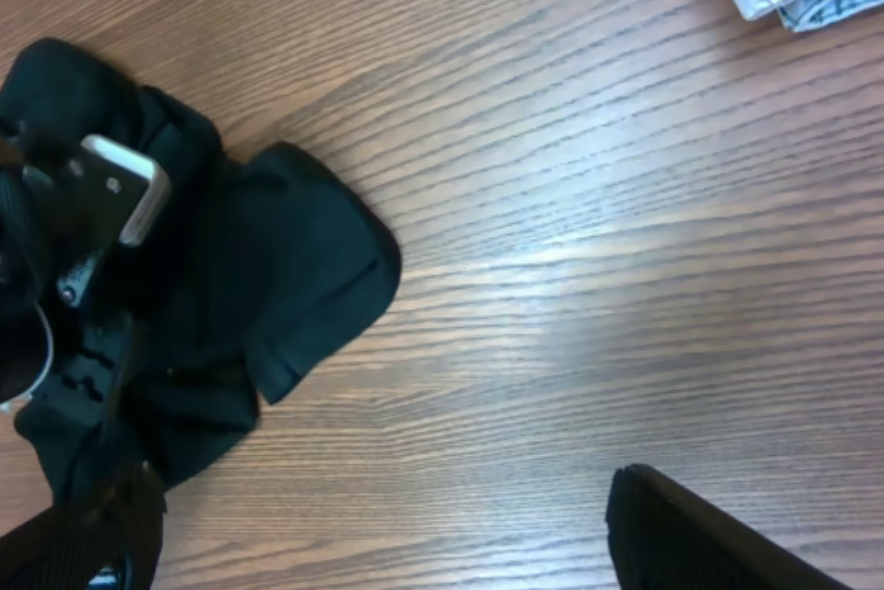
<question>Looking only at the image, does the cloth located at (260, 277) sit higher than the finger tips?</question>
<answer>Yes.</answer>
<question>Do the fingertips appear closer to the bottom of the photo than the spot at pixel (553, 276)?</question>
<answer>Yes.</answer>
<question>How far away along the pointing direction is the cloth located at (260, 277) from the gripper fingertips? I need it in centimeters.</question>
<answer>27.1 centimeters or so.</answer>
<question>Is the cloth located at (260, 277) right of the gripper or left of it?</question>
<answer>Left.</answer>
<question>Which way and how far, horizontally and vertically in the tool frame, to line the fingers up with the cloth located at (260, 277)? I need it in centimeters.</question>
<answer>Move the gripper 8.0 centimeters to the left and 8.8 centimeters down.</answer>
